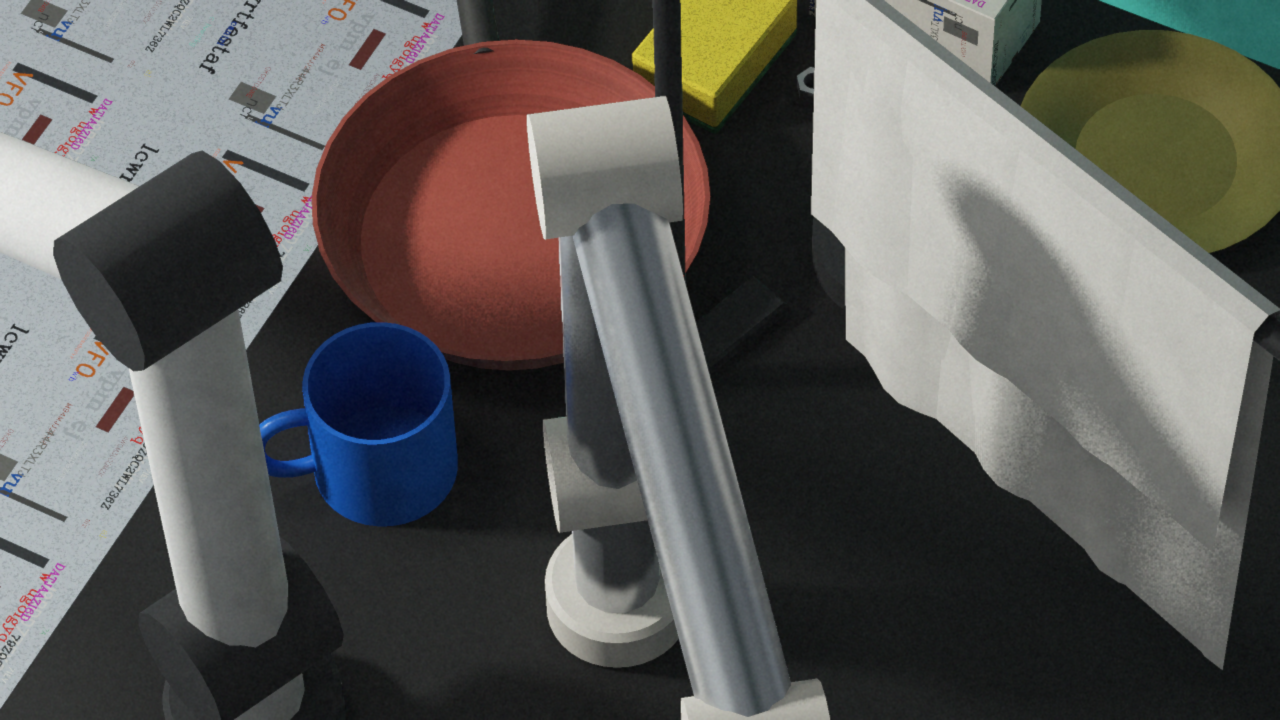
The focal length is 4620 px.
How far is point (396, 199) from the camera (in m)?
2.831
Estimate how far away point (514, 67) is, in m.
2.853
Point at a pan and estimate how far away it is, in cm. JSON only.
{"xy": [466, 193], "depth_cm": 283.3}
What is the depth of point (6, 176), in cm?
237.4
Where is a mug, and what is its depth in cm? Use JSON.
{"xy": [375, 425], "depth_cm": 273.7}
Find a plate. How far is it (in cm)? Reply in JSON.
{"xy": [1172, 127], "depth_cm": 285.1}
